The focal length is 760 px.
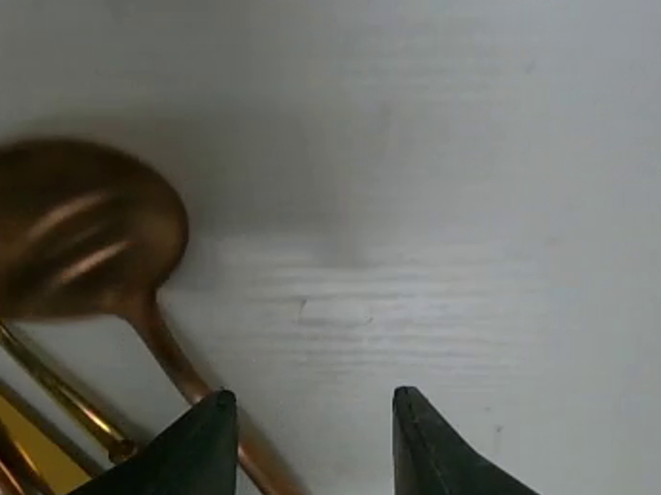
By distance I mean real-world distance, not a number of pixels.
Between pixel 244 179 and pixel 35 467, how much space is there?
0.089 m

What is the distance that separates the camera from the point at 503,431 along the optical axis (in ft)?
0.653

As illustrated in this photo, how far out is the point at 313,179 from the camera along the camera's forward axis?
0.537 feet

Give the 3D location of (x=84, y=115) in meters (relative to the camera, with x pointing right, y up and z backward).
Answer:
(-0.049, 0.026, -0.152)

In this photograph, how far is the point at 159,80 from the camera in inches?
5.96

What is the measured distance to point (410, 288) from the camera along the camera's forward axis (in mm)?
178

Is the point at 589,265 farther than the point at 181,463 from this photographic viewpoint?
Yes

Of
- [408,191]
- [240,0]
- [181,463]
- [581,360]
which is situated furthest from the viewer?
[581,360]

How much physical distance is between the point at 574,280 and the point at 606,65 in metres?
0.051

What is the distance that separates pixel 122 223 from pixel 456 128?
0.236 ft

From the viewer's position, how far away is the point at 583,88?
0.162 metres

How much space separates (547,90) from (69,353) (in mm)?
122

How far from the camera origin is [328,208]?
6.57 inches

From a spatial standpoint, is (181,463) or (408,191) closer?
(181,463)

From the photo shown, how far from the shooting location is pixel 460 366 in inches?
7.43

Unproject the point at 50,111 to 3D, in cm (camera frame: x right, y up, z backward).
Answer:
(-5.5, 2.7, -15.1)

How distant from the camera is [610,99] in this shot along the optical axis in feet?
0.537

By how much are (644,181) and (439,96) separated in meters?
0.054

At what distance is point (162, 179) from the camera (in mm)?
152

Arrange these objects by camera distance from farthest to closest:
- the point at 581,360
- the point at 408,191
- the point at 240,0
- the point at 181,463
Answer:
the point at 581,360, the point at 408,191, the point at 240,0, the point at 181,463

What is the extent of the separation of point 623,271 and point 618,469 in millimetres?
65

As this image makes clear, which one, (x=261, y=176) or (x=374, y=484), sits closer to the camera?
(x=261, y=176)

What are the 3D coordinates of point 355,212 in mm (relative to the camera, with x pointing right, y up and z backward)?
(6, 8, -168)
